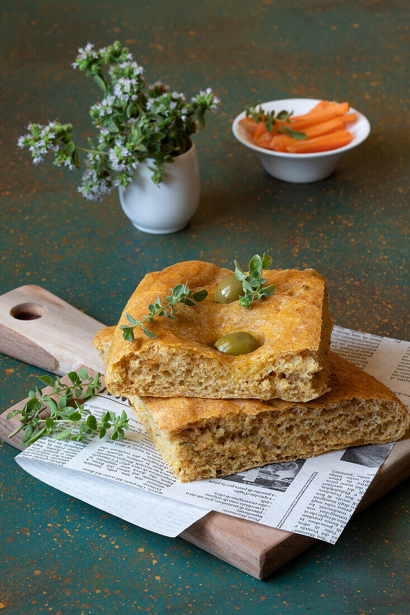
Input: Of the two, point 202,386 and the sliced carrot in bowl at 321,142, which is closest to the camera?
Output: Point 202,386
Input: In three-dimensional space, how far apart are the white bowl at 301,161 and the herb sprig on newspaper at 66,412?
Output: About 332 millimeters
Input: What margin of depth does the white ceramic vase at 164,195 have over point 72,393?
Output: About 157 millimeters
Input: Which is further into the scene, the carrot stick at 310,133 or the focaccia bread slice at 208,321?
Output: The carrot stick
